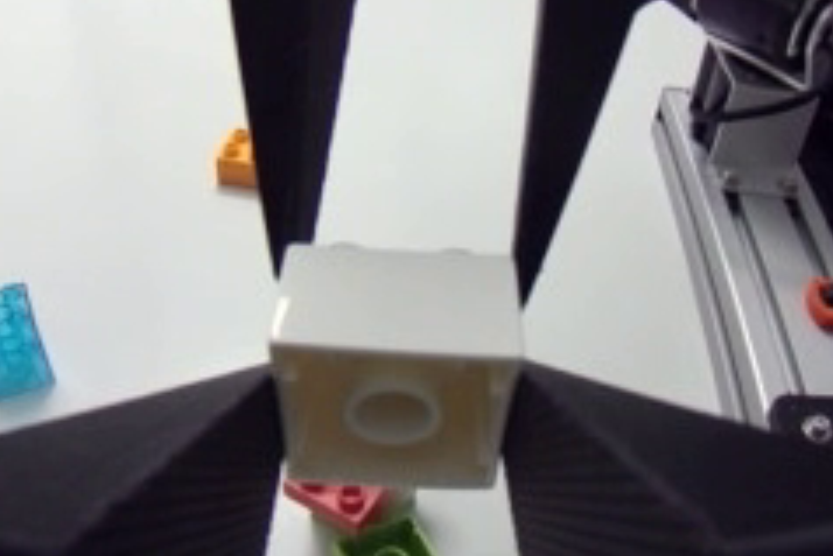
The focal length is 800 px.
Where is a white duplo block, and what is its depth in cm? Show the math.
Position in the image: (397, 375)
Edges: (270, 363), (514, 372)
Size in pixels = √((514 − 270)² + (372 − 363)²) = 244 px
True size ≈ 3.0 cm
Depth = focal length × true size / size in pixels = 800 × 3.0 / 244 = 9.8 cm
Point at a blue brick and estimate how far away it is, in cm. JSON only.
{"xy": [8, 337], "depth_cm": 31.4}
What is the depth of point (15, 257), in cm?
40.6
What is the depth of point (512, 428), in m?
0.098
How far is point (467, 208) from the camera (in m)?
0.463
